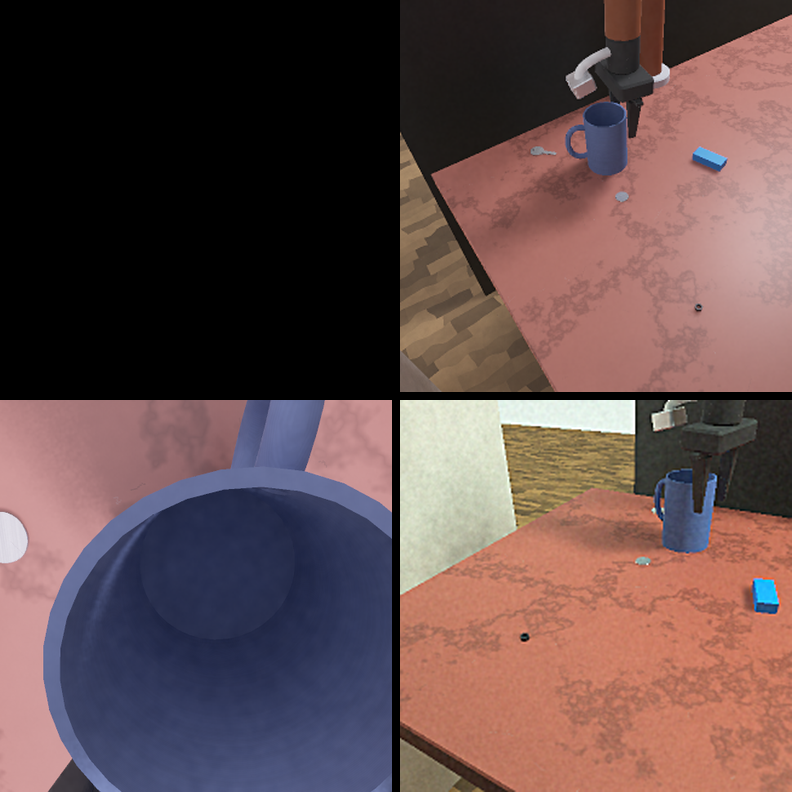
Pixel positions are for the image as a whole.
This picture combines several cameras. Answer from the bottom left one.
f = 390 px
- The mug at [252, 632] is it farther from camera than the spot at pixel [145, 648]?
(A) Yes
(B) No
- A
- Guess how far the spot at pixel [116, 426] is from the lens.
(A) 0.394 metres
(B) 0.624 metres
(C) 0.249 metres
(D) 0.157 metres
- D
- How much distance separates the camera from the coin at [2, 537]?
(A) 0.167 metres
(B) 0.307 metres
(C) 0.563 metres
- A
- What depth would a depth sensor at the camera report for the spot at pixel [311, 660]?
(A) 0.124 metres
(B) 0.267 metres
(C) 0.057 metres
- A
- Tell me how far it is between the mug at [252, 632] and the coin at [2, 537].
(A) 0.238 metres
(B) 0.118 metres
- B
- Tell which is farther away: the spot at pixel [200, 505] or the spot at pixel [119, 615].
(A) the spot at pixel [119, 615]
(B) the spot at pixel [200, 505]
- B
- From the camera's point of view, is the spot at pixel [149, 422] more than 0.1 metres away?
(A) No
(B) Yes
- B
- I need to know: is the spot at pixel [184, 655] over 0.3 metres from the camera?
(A) No
(B) Yes
- A
